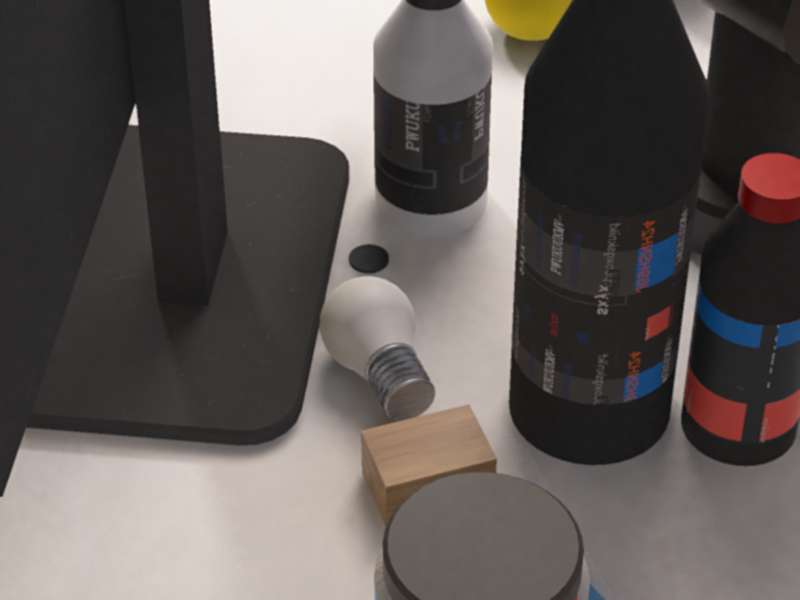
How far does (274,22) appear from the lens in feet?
3.962

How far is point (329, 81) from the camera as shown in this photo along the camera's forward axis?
116.6 cm

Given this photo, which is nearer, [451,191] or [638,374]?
[638,374]

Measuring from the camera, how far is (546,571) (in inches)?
29.68

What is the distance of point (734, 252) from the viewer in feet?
2.901

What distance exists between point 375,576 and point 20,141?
20.7 cm

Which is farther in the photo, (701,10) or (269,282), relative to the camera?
(701,10)

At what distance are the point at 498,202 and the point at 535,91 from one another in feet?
0.814

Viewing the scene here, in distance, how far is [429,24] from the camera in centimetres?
99.6

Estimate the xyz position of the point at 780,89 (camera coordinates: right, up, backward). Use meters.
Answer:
(0.182, 0.100, -0.997)

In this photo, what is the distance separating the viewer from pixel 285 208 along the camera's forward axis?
1.072m

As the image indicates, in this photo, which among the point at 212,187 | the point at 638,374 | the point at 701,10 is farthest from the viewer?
the point at 701,10

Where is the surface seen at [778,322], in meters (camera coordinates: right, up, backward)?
(0.162, -0.010, -0.893)

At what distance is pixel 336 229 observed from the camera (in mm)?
1062

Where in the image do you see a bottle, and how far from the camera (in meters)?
(748,323), 0.894 meters

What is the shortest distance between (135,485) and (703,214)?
312 millimetres

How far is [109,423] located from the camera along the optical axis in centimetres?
96.3

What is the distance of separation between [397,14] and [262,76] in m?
0.180

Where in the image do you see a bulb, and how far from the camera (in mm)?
(378, 343), 962 mm
